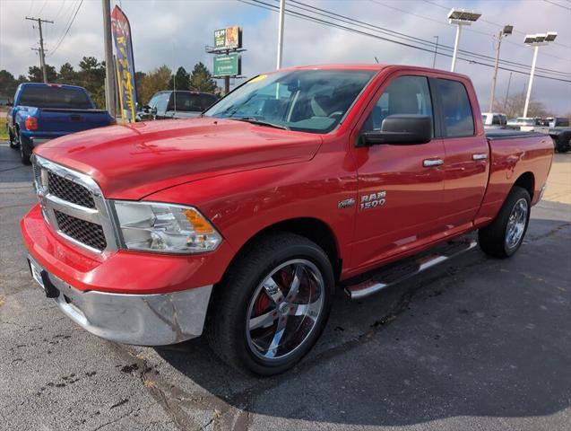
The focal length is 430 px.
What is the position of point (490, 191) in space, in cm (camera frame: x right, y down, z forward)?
(210, -24, 440)

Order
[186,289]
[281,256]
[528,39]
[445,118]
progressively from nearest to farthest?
[186,289] < [281,256] < [445,118] < [528,39]

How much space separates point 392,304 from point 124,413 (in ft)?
7.53

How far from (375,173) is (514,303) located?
6.96ft

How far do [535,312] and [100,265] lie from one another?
3.56 metres

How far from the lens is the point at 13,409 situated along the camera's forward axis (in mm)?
2236

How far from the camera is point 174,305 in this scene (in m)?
2.04

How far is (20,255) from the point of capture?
4301 mm

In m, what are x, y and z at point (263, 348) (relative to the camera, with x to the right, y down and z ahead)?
(-0.13, 0.80, 2.58)

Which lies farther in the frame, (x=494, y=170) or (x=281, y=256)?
(x=494, y=170)

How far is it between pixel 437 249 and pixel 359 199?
206cm

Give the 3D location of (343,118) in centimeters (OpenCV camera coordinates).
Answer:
(39, -65, 287)

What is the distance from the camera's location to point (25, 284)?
368cm

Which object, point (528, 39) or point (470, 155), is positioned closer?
point (470, 155)

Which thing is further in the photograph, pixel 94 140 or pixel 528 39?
pixel 528 39

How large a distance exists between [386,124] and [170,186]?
1.46m

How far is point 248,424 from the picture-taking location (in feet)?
7.35

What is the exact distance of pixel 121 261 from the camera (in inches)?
79.7

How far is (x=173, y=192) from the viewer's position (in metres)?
2.03

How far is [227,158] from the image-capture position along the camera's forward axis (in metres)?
2.26

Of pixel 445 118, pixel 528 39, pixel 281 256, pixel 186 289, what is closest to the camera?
pixel 186 289

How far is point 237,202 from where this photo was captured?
2150 mm

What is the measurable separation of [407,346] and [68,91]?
11.1m
